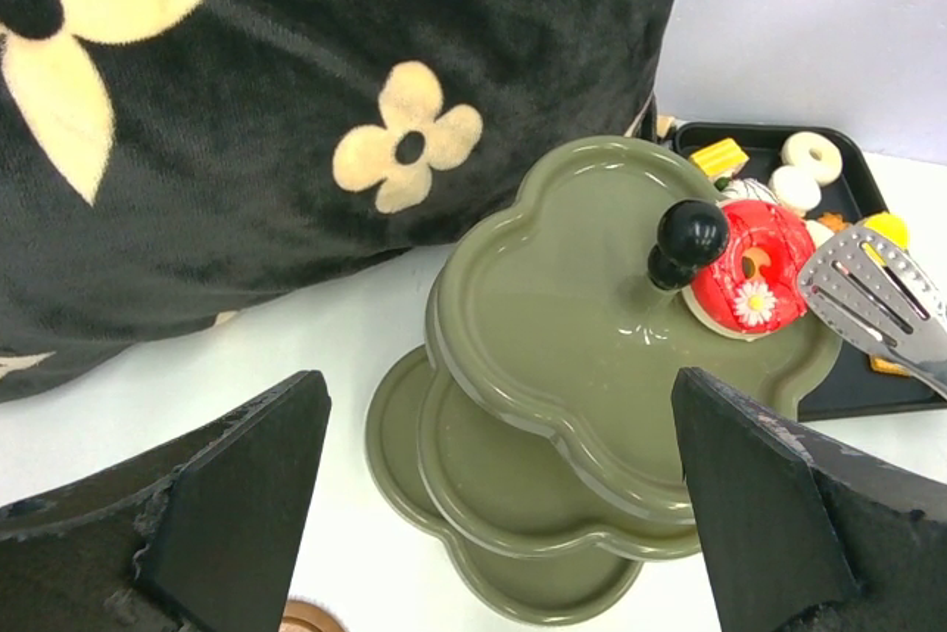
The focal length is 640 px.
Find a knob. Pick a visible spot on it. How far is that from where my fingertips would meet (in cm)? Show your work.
Where the fingertips would meet: pixel (499, 382), depth ≈ 14.9 cm
Knob: pixel (691, 245), depth ≈ 25.4 cm
Ahead = object depth − fingertip depth = 25.4 − 14.9 = 10.5 cm
Right of the fingertips ≈ 7.5 cm
Down from the fingertips ≈ -4.2 cm
Distance = √(ahead² + right² + down²) = √(10.5² + 7.5² + (-4.2)²) = 13.6 cm
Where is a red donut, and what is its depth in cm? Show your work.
Position in the image: (743, 296)
Edges: (728, 336), (785, 209)
Size in pixels = √((785 − 728)² + (336 − 209)²) = 139 px
Real size ≈ 6.7 cm
Distance = focal length × real size ÷ size in pixels = 640 × 6.7 ÷ 139 = 30.8 cm
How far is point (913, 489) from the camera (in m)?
0.079
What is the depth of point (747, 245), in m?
0.303
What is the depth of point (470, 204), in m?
0.498
